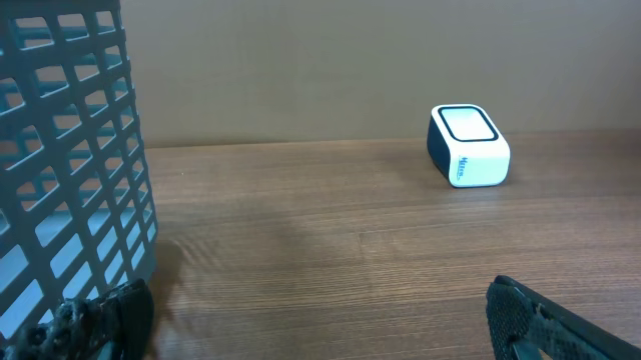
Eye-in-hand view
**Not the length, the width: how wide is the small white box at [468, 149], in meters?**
0.120 m

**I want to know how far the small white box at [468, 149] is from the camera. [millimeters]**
449 mm

